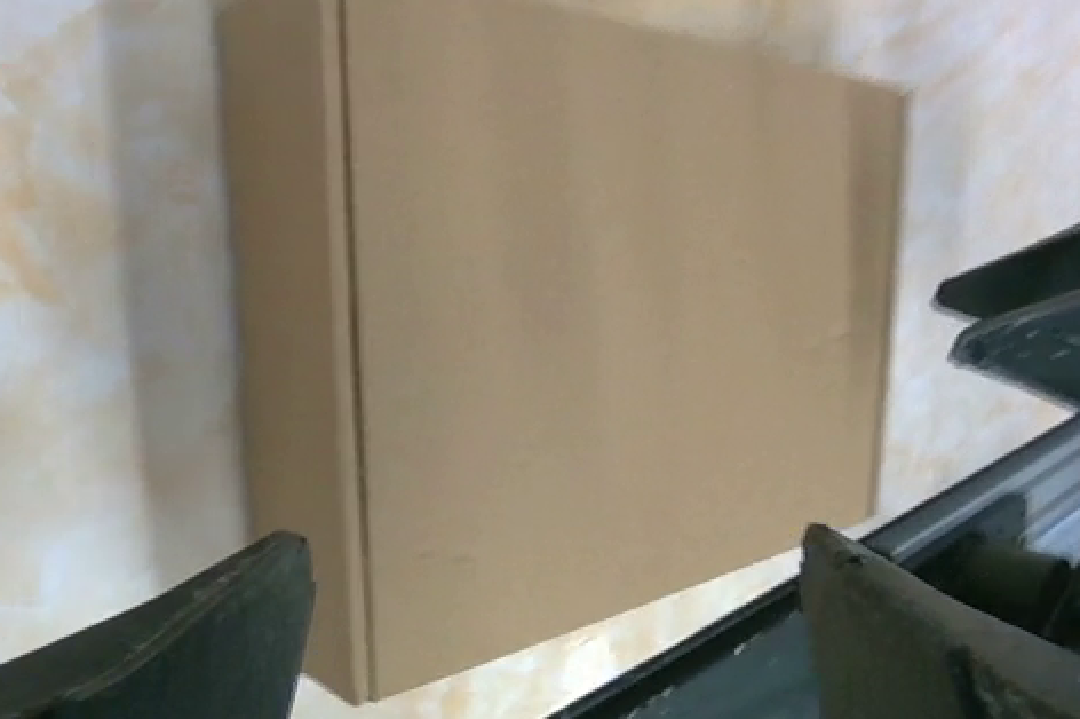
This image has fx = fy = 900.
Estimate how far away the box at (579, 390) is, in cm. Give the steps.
True size ≈ 17.9 cm
Endpoints: (557, 7), (593, 618)
Size in pixels = √((593 − 557)² + (618 − 7)²) = 612 px
Distance = focal length × true size ÷ size in pixels = 900 × 17.9 ÷ 612 = 26.3 cm
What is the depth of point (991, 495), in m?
0.620
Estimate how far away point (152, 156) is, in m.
0.236
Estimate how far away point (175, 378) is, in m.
0.249
